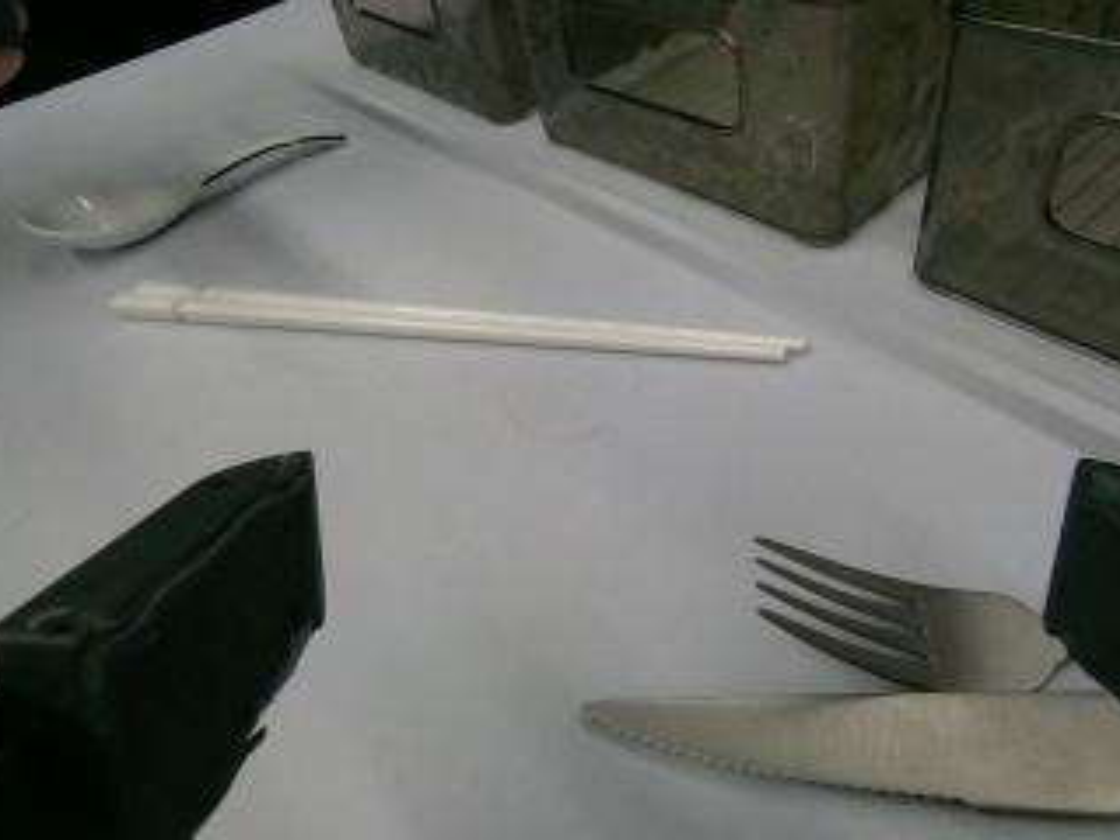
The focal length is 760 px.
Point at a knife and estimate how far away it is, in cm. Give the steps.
Pixel: (1030, 754)
Opposite edges: (878, 694), (878, 789)
Span in pixels = 789 − 694 = 95 px
Physical span ≈ 1.7 cm
Depth = focal length × physical span ÷ span in pixels = 760 × 1.7 ÷ 95 = 13.6 cm
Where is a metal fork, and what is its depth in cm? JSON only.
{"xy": [953, 638], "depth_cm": 15.2}
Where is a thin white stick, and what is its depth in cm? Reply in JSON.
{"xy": [148, 306], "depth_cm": 28.5}
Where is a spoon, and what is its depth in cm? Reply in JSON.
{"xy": [92, 218], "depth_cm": 32.2}
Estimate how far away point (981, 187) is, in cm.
19.4
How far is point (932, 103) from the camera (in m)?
0.242
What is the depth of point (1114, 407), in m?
0.185
